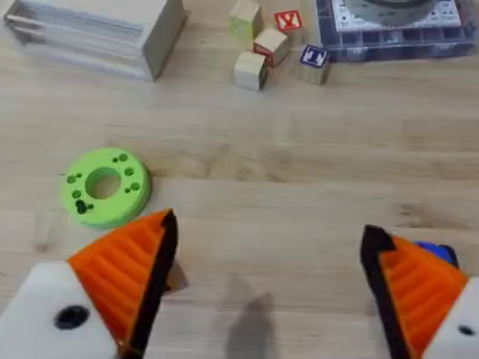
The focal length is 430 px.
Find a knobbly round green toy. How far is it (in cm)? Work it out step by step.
Pixel: (103, 212)
Edges: (75, 218), (135, 159)
Apparent span = √((135 − 75)² + (218 − 159)²) = 84 px
True span ≈ 8.5 cm
Distance from the camera = focal length × true span / apparent span = 430 × 8.5 / 84 = 43.5 cm
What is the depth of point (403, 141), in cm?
48.2
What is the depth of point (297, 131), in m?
0.489
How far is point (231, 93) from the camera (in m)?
0.512
